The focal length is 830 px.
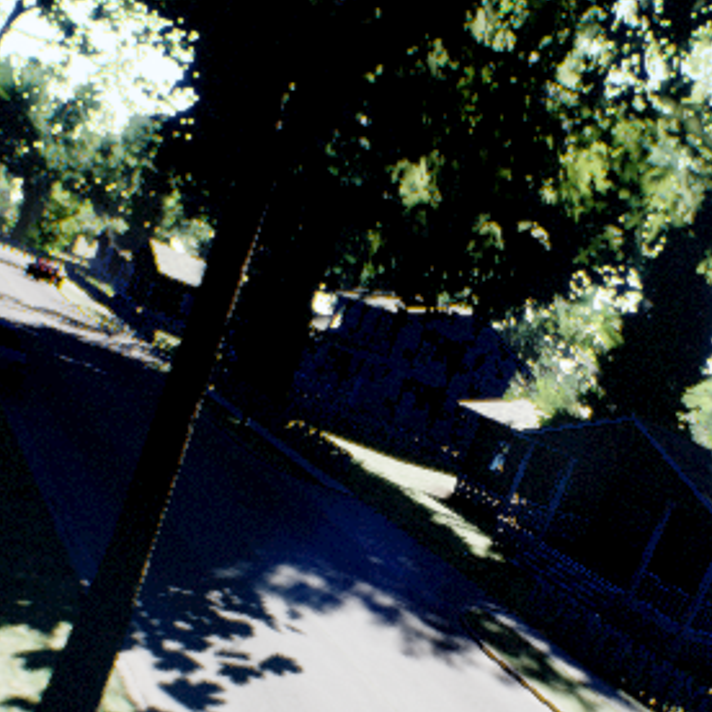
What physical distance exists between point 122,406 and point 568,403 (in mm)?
20854

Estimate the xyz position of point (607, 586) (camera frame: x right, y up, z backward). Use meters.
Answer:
(8.56, -7.80, -26.41)

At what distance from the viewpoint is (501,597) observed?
23469 mm

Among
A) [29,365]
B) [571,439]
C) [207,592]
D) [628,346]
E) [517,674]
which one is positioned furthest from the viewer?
[628,346]

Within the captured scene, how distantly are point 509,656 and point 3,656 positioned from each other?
11150 millimetres

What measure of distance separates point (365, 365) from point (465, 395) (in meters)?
7.50

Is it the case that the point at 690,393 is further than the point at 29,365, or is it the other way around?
the point at 690,393

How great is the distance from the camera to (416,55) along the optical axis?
24.4ft

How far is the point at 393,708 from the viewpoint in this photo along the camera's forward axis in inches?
510

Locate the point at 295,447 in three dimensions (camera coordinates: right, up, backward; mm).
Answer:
(-2549, -4156, -36670)

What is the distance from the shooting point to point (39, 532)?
49.9 feet

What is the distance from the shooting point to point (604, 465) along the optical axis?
94.2 ft

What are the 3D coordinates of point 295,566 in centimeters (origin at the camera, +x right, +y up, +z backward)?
(-140, -496, -1909)

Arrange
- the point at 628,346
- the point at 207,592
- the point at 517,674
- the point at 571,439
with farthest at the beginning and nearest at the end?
the point at 628,346 → the point at 571,439 → the point at 517,674 → the point at 207,592

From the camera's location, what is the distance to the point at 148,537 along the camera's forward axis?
8.86 meters

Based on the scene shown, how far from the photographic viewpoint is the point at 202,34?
36.2 meters

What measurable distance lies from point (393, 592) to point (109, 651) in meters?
11.9

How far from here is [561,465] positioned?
37.5m

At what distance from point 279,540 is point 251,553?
204cm

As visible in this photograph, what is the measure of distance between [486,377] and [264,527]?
3976 centimetres

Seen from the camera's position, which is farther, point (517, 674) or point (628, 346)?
point (628, 346)

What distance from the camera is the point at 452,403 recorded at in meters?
58.6

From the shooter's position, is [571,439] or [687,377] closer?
[571,439]
